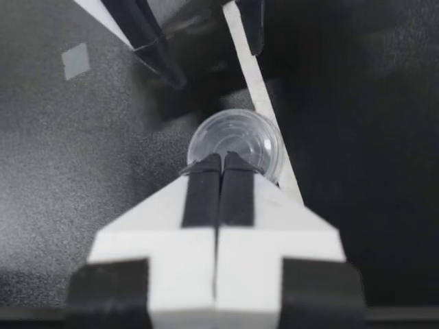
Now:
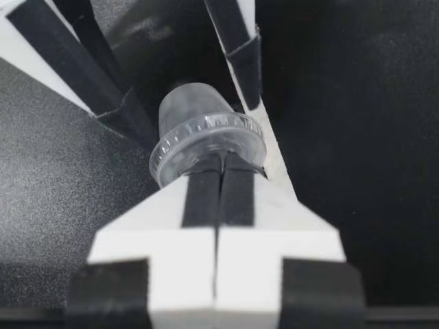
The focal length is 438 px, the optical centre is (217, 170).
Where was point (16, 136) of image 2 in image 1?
[69, 164]
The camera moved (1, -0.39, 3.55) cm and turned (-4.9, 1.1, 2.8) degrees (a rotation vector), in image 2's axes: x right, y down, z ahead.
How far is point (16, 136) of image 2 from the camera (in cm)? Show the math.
In image 1: (69, 164)
Lens distortion: small
Corrected for the turn = (69, 164) rotated by (4.9, -1.1, -2.8) degrees = (58, 134)
Shift in x = 58 - 16 = 42 px
Pixels from centre = 58 - 217 = -159 px
Depth = (focal length * move right - pixels from centre * move ahead) / shift = (438 * 1 - (-159) * 3.55) / 42 = (438 - (-564.45)) / 42 = 1002.45 / 42 = 23.9 cm
